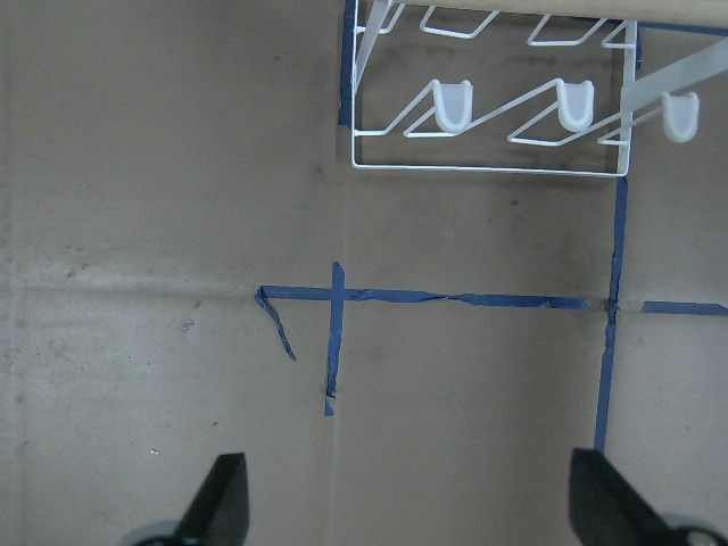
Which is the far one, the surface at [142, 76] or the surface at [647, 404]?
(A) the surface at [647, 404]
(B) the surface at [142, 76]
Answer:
A
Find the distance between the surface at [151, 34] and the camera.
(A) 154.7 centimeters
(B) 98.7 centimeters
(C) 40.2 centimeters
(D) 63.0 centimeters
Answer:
C
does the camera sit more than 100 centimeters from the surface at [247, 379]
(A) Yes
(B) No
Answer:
B
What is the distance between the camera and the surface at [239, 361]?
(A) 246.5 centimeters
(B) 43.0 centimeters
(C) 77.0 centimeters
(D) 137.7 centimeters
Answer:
B
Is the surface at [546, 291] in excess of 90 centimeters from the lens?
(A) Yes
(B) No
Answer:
B
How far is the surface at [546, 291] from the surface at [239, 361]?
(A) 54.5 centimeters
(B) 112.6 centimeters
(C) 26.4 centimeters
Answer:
C
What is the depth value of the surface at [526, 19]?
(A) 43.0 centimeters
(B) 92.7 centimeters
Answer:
A
